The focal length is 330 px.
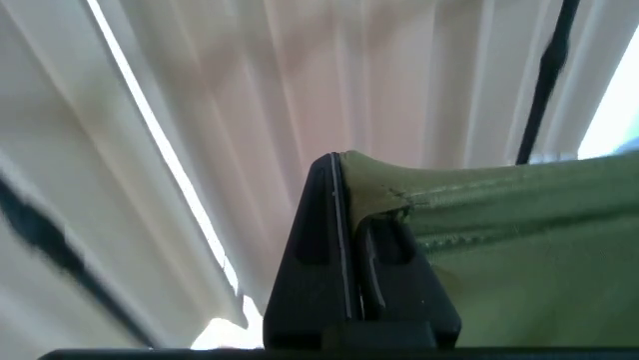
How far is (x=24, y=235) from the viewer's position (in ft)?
0.94

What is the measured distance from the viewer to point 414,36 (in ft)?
2.08

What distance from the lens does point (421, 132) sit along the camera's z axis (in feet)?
2.52

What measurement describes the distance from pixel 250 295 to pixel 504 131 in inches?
32.86

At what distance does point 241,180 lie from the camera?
682mm

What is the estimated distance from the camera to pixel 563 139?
104.0cm

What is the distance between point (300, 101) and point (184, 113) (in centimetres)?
21.4

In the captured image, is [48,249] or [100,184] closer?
[48,249]

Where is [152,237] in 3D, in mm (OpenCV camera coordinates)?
(-353, 123, 690)

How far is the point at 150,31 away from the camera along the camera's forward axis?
471mm

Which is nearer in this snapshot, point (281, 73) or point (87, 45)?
point (87, 45)

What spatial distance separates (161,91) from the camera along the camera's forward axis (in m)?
0.52

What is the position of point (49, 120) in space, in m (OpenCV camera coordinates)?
(-0.414, -0.092, 0.494)

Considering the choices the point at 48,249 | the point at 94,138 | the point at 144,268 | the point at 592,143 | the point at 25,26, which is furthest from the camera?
the point at 592,143

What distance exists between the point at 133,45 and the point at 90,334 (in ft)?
2.21

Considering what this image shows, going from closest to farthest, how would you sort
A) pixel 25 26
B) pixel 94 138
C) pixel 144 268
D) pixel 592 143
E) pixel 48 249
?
1. pixel 48 249
2. pixel 25 26
3. pixel 94 138
4. pixel 144 268
5. pixel 592 143

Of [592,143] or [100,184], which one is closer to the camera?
[100,184]

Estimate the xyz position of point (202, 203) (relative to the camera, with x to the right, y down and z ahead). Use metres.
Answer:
(-0.232, 0.047, 0.653)

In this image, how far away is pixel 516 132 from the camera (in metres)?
0.93

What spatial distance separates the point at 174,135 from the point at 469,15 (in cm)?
62.9

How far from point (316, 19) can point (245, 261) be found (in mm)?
559

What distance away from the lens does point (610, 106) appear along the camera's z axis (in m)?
1.01

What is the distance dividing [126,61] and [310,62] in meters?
0.30
